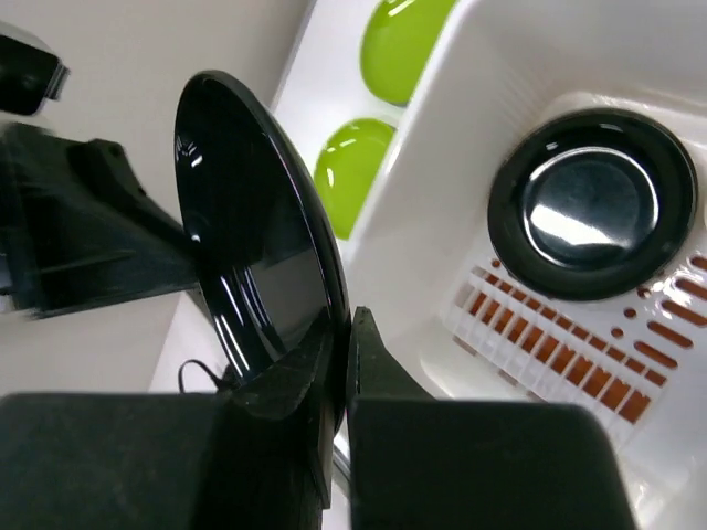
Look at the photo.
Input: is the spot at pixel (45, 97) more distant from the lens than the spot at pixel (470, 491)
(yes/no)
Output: yes
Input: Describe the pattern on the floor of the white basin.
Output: It has rows of slots and small round holes, with a reddish-brown colour showing through.
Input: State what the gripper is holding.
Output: A glossy black plate
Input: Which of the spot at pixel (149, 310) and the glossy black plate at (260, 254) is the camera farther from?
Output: the spot at pixel (149, 310)
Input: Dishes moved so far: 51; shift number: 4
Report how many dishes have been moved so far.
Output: So far, 51 dishes have been moved.
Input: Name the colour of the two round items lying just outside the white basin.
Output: Bright green
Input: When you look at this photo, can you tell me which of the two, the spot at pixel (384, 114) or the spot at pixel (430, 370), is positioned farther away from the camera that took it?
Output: the spot at pixel (384, 114)
